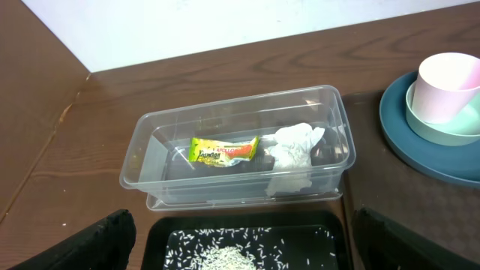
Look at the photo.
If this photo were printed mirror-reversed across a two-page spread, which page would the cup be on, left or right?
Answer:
Left
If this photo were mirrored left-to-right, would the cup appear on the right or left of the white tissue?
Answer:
Left
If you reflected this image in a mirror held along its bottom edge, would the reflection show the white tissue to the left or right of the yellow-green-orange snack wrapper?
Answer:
Right
